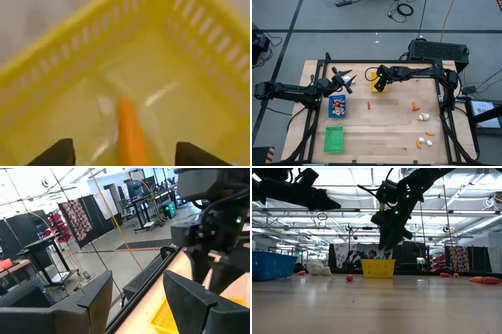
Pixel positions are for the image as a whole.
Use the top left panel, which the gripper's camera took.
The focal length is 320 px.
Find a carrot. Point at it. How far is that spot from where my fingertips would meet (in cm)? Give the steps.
Where the fingertips would meet: pixel (128, 152), depth ≈ 10.9 cm
Carrot: pixel (130, 153), depth ≈ 17.9 cm
Forward = object depth − fingertip depth = 17.9 − 10.9 = 7.0 cm
Right of the fingertips ≈ 0.8 cm
Down from the fingertips ≈ 1.2 cm
Straight-line distance = √(forward² + right² + down²) = √(7.0² + 0.8² + 1.2²) = 7.1 cm
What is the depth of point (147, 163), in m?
0.18
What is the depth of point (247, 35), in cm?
15.3
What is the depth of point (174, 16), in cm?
18.7
